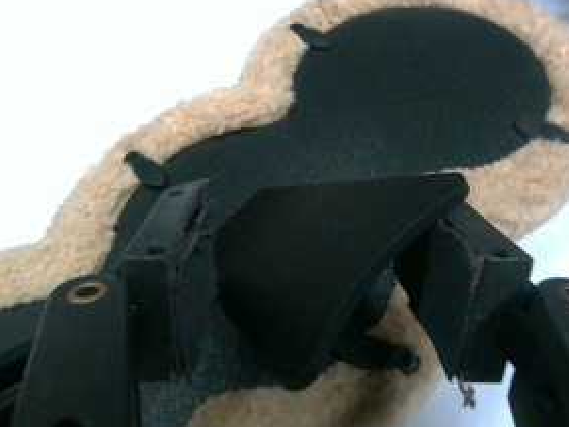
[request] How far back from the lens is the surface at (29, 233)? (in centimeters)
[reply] 17.9 centimeters or so.
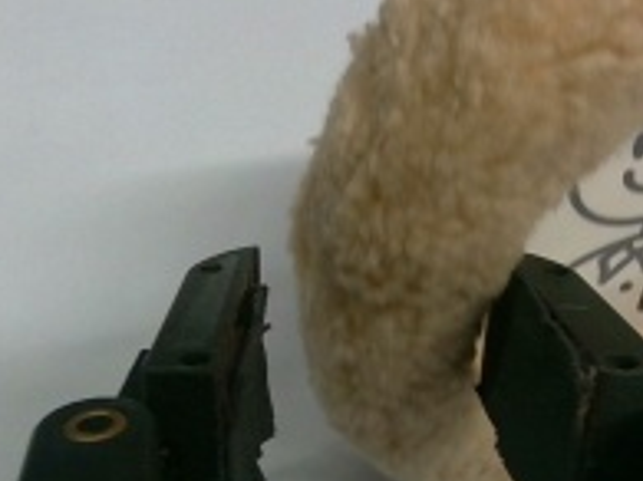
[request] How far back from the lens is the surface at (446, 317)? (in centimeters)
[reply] 9.5 centimeters or so.
